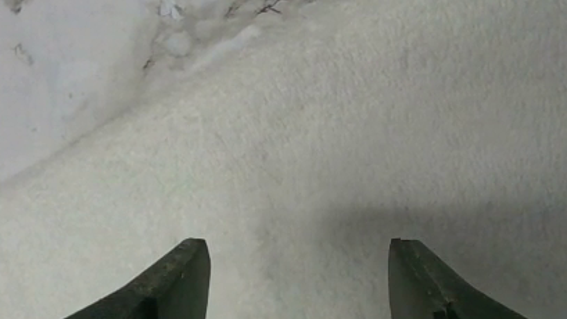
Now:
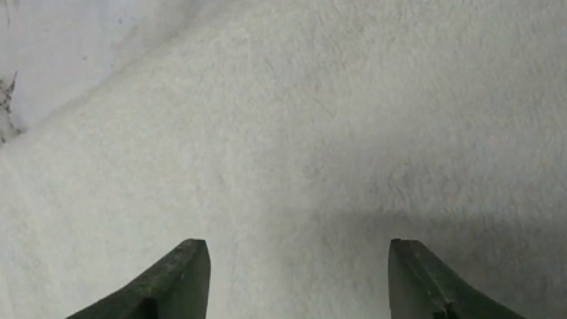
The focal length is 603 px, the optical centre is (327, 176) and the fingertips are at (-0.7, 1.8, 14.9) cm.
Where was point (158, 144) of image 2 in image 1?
[114, 213]
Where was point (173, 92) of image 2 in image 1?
[130, 163]
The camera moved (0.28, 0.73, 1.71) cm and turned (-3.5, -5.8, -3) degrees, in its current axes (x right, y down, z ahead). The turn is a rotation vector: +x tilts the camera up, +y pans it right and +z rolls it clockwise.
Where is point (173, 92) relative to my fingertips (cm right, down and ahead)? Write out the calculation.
In image 1: (130, 163)
Lens distortion: small
With the camera's turn undone = (130, 163) rotated by (3.5, 5.8, 3) degrees = (197, 118)
Disparity in y = 118 - 92 = 26 px
Pixels from centre = 118 - 176 = -58 px
Depth = (focal length × move down - pixels from centre × move ahead) / disparity = (603 × 0.73 - (-58) × 1.71) / 26 = (440.19 - (-99.18)) / 26 = 539.37 / 26 = 20.7 cm
Right of the camera = (x - centre x) × depth / focal length = (173 - 327) × 20.7 / 603 = -5.3 cm
Down from the camera = (y - centre y) × depth / focal length = (92 - 176) × 20.7 / 603 = -2.9 cm
From the fingertips = (right, down, depth) - fingertips = (-5.3, -2.9, 20.7) - (-0.7, 1.8, 14.9) = (-4.6, -4.7, 5.8) cm
Would the fingertips close on that exact spot? no
